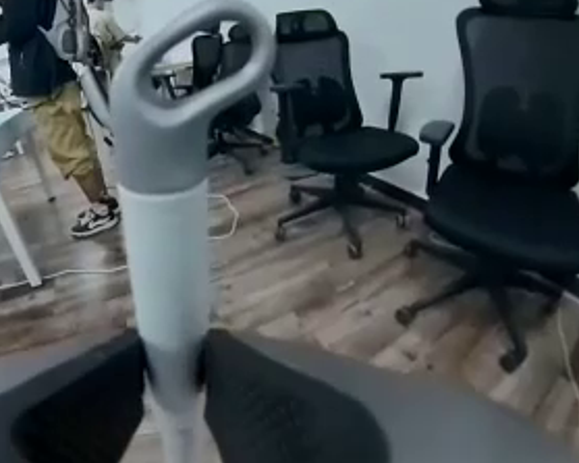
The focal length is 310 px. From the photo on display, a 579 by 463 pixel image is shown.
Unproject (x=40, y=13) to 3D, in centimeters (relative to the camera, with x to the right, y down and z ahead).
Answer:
(-101.7, -94.0, 84.7)

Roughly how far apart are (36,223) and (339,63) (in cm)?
212.6

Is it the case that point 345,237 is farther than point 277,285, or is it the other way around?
point 345,237

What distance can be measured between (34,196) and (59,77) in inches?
56.13

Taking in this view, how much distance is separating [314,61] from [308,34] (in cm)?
15.2

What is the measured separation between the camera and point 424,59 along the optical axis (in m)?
1.40

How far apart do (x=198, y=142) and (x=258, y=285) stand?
1262 millimetres

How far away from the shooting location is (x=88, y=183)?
140.6 cm

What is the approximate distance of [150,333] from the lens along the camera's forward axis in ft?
0.32

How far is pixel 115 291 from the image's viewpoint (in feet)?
3.96

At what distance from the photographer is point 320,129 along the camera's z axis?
5.656ft

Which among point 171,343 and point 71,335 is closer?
point 171,343

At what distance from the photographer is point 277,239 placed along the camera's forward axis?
5.147ft

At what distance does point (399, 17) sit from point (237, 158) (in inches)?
56.01

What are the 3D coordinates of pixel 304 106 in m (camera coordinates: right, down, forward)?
(0.101, -0.651, 1.627)

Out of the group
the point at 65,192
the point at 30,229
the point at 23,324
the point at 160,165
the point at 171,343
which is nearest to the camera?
the point at 160,165

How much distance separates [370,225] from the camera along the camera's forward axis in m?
1.68

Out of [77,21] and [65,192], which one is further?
[65,192]

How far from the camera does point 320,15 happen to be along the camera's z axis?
147.7 centimetres

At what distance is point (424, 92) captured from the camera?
1.49 metres

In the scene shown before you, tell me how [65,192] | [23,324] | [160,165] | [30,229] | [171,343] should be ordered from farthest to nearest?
[65,192] → [30,229] → [23,324] → [171,343] → [160,165]

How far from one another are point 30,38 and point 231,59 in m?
1.67

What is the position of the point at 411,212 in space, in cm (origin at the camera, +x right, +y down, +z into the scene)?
(66.5, -8.8, 177.2)
